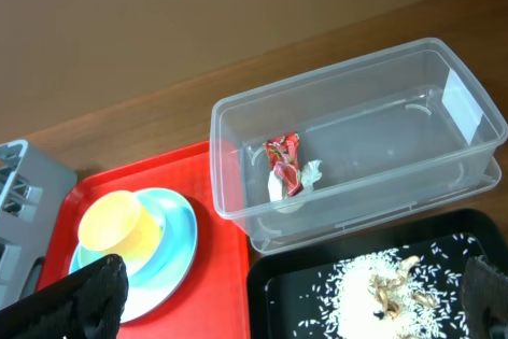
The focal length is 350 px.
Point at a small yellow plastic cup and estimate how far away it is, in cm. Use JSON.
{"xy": [118, 230], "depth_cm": 39.7}
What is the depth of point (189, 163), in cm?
55.4
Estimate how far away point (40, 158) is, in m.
0.53
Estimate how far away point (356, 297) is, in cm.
37.5
